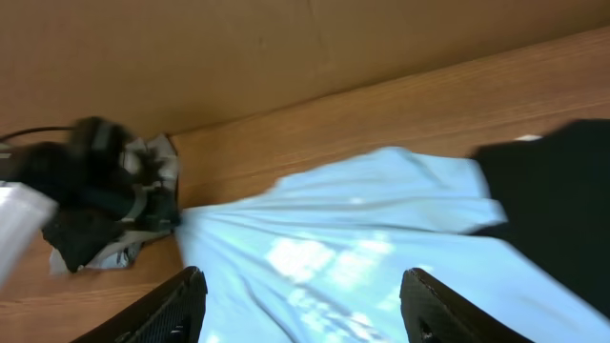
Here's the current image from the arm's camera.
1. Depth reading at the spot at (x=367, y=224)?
55.6 centimeters
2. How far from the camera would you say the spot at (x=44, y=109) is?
67.2 centimeters
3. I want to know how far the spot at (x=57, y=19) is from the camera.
48.0 centimeters
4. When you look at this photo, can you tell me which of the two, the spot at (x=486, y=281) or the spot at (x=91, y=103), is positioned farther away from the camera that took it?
the spot at (x=91, y=103)
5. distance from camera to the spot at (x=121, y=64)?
57.4 centimeters
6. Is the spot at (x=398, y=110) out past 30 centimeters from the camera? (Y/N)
Y
